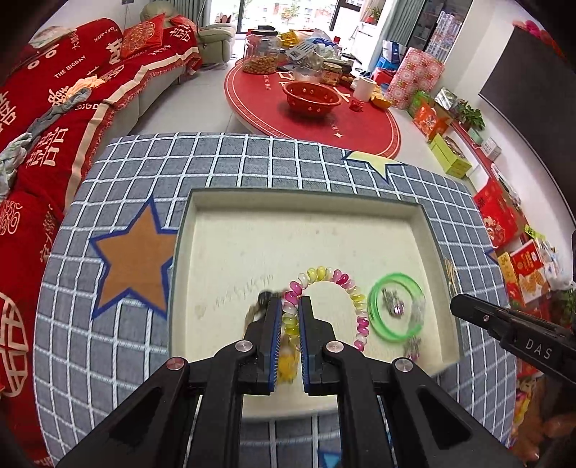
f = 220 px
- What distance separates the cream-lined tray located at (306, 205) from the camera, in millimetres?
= 248
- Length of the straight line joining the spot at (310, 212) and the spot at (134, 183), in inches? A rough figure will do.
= 10
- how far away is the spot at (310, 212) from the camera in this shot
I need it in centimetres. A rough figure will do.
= 26
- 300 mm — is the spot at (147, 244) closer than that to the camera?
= Yes
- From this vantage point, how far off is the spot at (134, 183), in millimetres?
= 240
